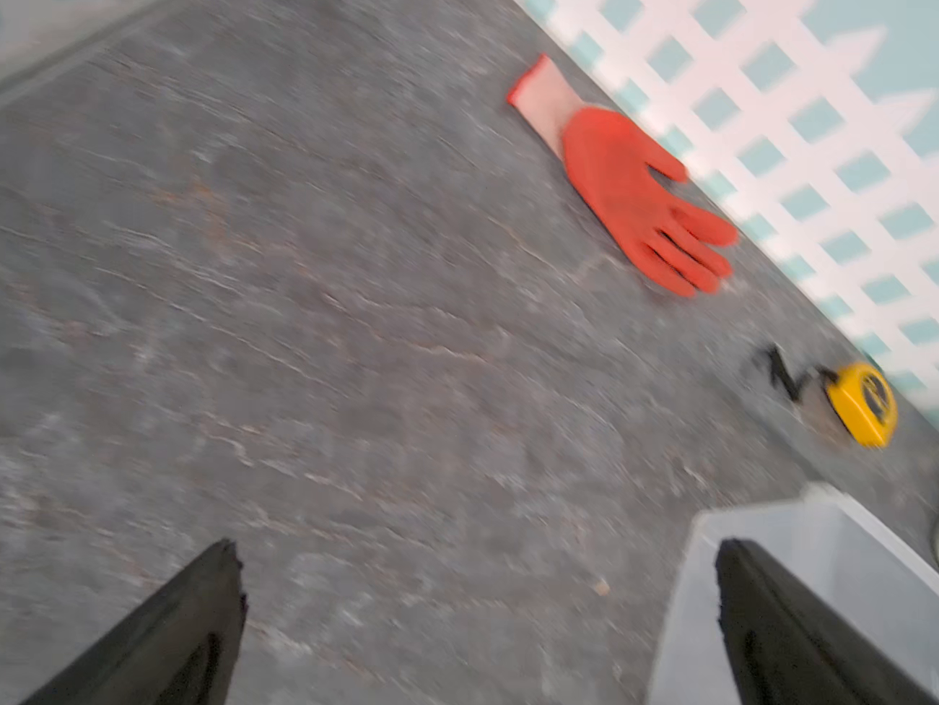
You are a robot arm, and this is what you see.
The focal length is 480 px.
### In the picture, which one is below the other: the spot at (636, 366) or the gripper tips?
The gripper tips appear below the spot at (636, 366) in the picture.

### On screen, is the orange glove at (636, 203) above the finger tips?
Yes.

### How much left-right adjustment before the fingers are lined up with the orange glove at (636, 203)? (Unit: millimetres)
It's 128 mm to the right.

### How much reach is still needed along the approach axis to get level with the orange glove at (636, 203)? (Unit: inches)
Close to 12.2 in.

